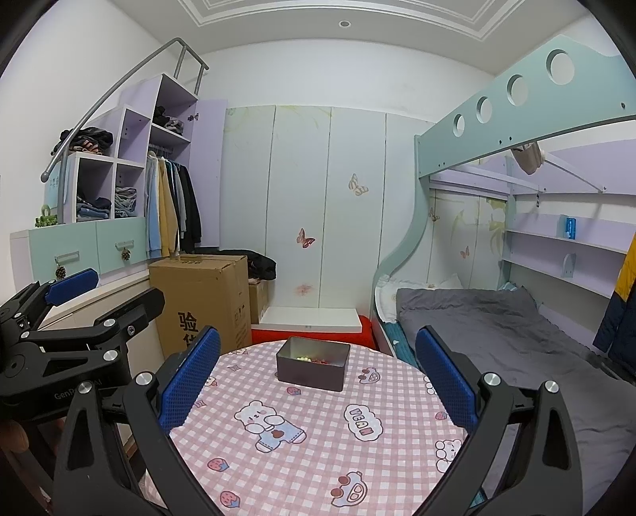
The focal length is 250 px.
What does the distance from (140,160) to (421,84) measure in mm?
2032

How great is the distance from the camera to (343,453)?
0.945ft

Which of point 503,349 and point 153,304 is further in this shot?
point 503,349

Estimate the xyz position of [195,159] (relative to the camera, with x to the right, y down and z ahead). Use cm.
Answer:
(-85.8, -69.6, 148.3)

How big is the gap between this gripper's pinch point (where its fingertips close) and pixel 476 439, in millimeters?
98

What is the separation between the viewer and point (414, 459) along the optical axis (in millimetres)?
260

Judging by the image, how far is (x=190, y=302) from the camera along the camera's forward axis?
100.4 centimetres

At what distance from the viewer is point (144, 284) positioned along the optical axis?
3.233 feet

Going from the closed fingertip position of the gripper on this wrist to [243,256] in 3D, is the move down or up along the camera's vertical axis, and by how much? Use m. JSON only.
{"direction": "up", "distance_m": 0.046}

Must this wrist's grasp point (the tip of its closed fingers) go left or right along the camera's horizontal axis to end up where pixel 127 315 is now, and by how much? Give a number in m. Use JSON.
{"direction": "left", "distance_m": 0.101}

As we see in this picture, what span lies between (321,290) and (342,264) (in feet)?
0.781

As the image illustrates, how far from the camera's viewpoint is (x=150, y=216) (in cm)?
108.1

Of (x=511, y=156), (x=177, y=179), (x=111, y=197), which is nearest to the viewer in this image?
(x=111, y=197)

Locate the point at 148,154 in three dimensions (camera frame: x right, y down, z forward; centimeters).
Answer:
(-96.3, -59.7, 107.1)

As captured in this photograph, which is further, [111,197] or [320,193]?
[320,193]

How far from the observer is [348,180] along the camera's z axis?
159.3 cm

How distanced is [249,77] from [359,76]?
0.839m

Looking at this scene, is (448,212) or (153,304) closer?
(153,304)

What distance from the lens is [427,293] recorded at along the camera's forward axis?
56.12 inches

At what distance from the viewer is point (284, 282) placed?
5.652 ft

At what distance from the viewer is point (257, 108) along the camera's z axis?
1509 millimetres

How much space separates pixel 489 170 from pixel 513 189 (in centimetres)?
28.8

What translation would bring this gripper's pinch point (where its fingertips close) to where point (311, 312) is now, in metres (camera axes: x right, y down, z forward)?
(-0.043, 0.332, 1.530)

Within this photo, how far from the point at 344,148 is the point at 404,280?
40.25 inches

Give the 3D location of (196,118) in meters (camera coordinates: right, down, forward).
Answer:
(-0.877, -1.022, 1.426)

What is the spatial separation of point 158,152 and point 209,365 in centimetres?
176.2

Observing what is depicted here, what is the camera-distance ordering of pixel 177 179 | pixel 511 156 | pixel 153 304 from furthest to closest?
pixel 511 156 > pixel 177 179 > pixel 153 304
